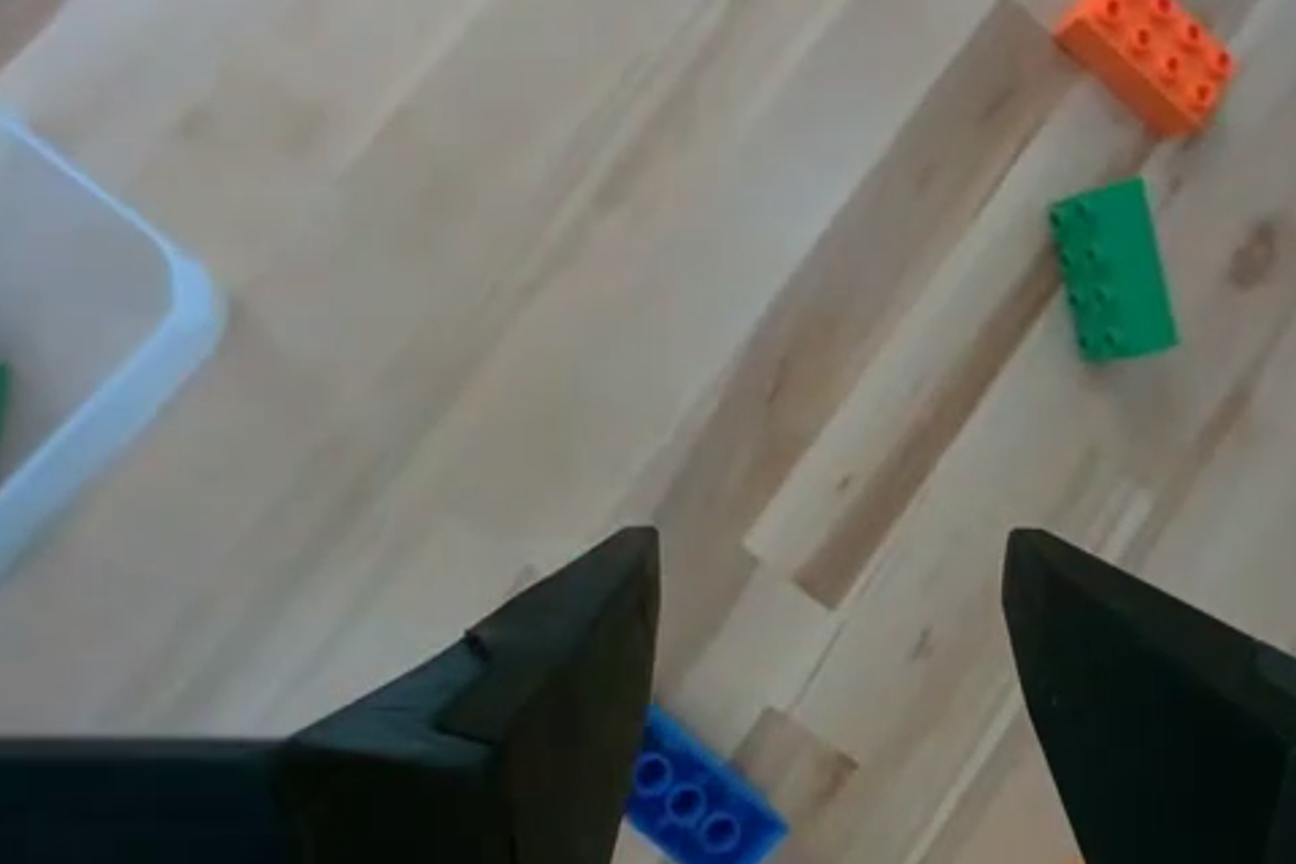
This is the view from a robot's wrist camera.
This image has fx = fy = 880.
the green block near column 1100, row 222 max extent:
0.060 m.
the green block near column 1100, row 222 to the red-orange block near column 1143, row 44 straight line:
0.072 m.
